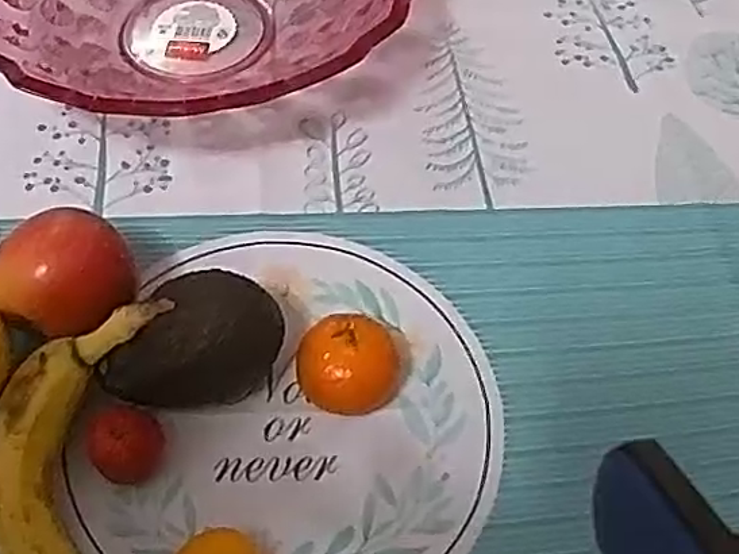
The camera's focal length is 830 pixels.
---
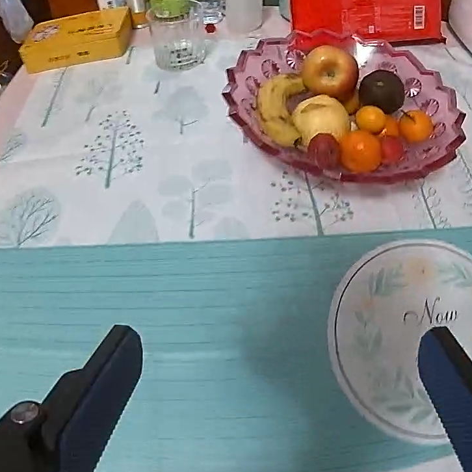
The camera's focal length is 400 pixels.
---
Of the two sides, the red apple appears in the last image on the right.
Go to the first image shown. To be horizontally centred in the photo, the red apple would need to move right.
